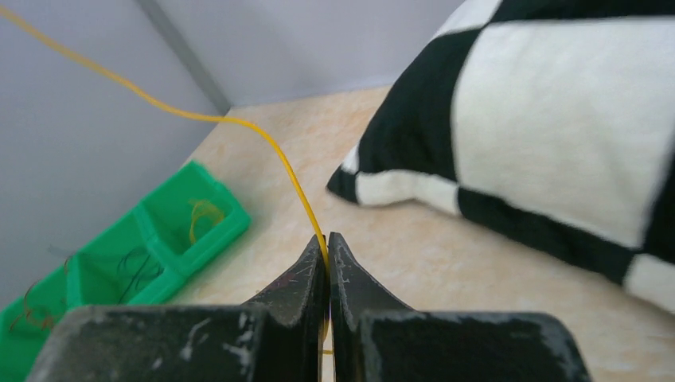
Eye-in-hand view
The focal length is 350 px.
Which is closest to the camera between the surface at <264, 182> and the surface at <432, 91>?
The surface at <432, 91>.

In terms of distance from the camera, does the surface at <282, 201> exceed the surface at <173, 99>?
Nope.

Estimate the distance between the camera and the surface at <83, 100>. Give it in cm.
67.3 cm from the camera.

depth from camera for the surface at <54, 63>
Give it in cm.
Close to 63.3 cm.

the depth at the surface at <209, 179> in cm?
52.9 cm.

